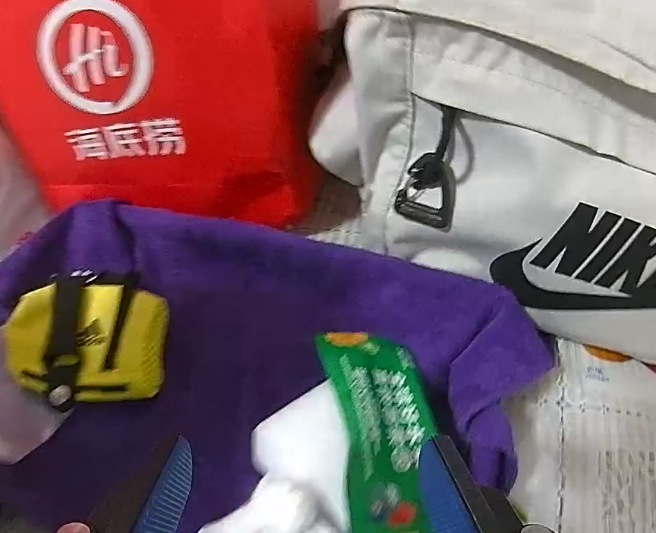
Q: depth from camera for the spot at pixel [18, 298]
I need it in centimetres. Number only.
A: 28.0
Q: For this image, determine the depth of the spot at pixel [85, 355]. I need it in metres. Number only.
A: 0.248
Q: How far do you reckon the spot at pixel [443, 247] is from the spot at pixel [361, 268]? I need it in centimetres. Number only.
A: 5.0
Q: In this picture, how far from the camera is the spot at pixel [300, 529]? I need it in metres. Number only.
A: 0.158
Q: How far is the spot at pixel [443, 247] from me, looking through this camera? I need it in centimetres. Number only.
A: 25.7
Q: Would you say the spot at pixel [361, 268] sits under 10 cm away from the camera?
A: No.
